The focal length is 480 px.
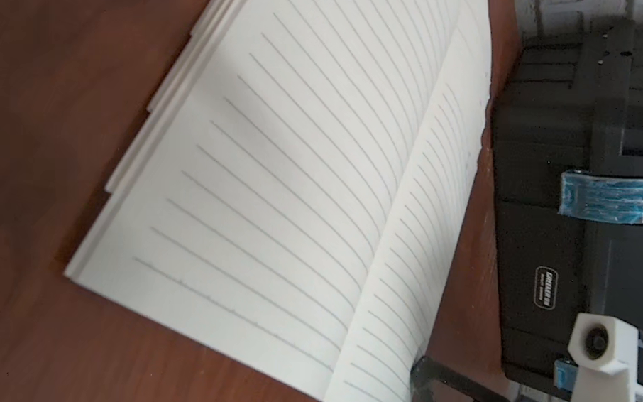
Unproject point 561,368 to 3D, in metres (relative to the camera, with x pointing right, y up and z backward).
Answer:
(0.283, -0.183, -0.550)

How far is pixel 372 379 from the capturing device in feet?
0.865

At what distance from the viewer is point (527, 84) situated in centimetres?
44.3

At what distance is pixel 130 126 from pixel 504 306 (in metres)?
0.525

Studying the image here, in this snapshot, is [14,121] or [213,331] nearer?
[14,121]

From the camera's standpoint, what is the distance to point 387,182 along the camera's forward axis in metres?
0.238

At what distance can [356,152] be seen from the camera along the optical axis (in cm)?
20.9

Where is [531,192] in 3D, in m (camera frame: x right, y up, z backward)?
(0.206, 0.007, -0.450)

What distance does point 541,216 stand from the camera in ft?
1.496

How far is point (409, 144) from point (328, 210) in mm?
74

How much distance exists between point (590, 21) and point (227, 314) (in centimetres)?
52.9

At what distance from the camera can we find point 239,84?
15.3 cm

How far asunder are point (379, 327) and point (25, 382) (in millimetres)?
177

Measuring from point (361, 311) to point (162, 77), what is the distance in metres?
0.149

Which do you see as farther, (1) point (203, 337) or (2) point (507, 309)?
(2) point (507, 309)

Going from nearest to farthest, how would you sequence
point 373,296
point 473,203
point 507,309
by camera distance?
point 373,296 < point 473,203 < point 507,309

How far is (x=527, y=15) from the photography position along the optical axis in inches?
20.67

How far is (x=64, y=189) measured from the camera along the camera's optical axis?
11.6 centimetres

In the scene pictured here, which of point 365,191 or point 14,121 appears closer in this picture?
point 14,121

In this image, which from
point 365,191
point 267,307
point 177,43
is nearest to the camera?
point 177,43

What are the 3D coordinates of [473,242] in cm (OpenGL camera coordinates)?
(14.2, -3.6, -43.4)

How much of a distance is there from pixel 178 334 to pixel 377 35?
0.453 ft

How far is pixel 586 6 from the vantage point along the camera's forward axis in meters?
0.491
